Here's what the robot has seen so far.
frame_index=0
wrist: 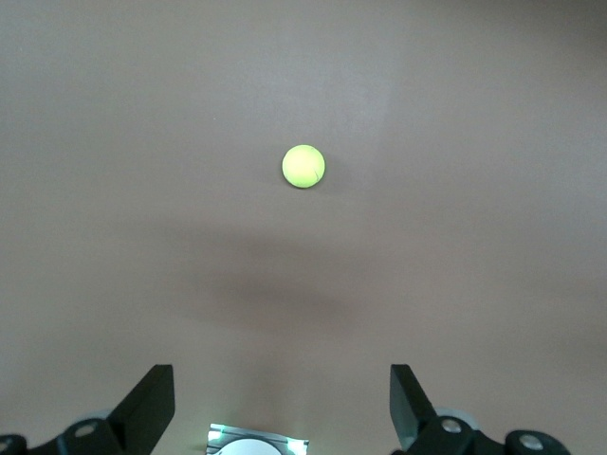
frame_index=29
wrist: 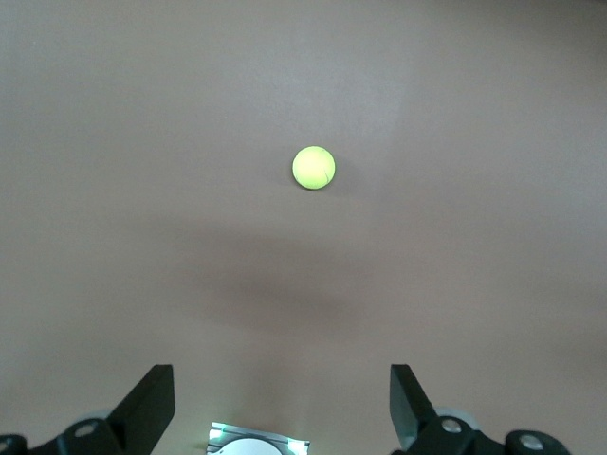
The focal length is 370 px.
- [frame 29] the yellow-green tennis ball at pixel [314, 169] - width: 3 inches.
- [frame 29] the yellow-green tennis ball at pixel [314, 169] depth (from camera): 22 inches.
